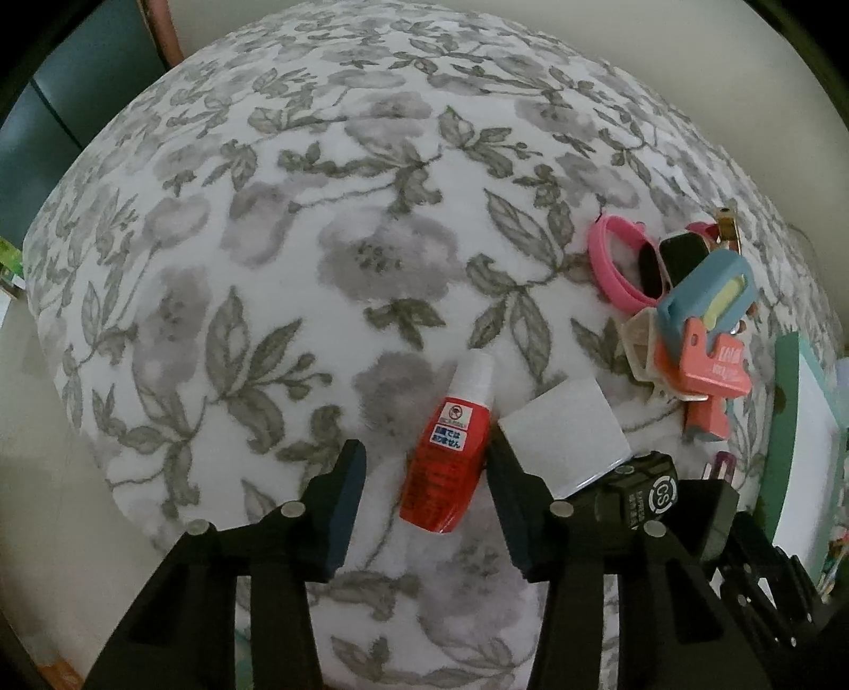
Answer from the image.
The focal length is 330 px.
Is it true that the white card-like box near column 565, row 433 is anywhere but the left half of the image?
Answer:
Yes.
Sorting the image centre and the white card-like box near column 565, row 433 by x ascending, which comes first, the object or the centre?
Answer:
The centre.
